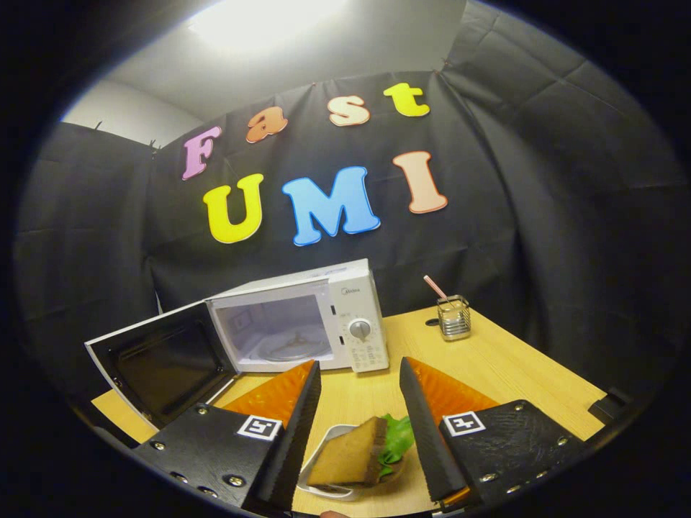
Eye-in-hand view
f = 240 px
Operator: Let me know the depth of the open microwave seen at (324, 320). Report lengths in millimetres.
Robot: Approximately 433 millimetres.
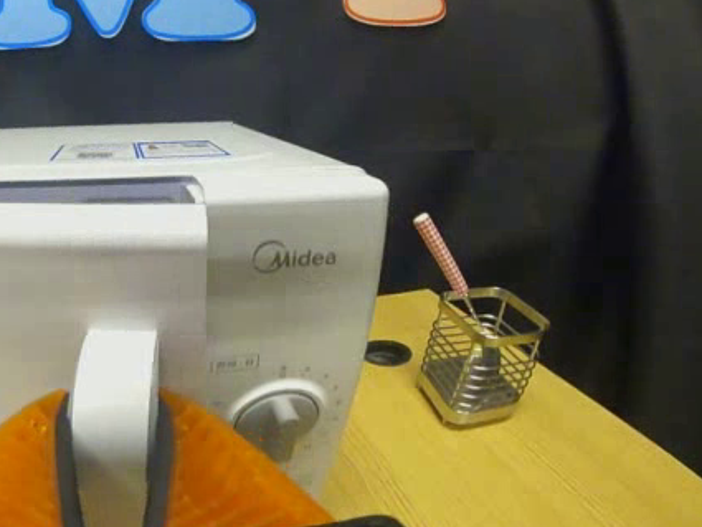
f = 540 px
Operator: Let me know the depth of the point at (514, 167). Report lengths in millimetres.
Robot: Approximately 716 millimetres.
